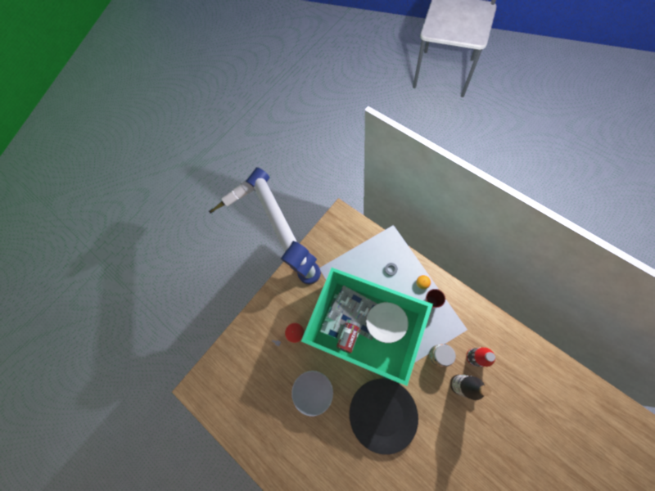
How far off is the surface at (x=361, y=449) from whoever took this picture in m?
1.29
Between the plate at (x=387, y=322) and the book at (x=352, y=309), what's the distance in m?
0.15
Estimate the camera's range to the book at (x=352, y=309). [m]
1.37
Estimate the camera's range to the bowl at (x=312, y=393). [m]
1.37
